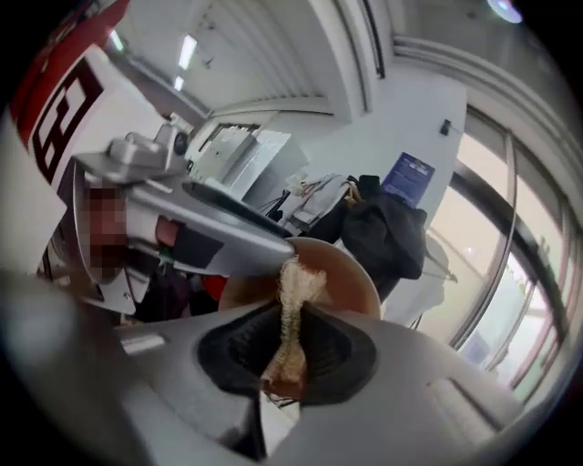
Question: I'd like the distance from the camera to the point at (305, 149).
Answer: 130.7 centimeters

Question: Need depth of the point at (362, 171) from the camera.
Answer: 98.6 centimeters

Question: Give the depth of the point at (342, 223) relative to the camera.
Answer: 56.7 centimeters

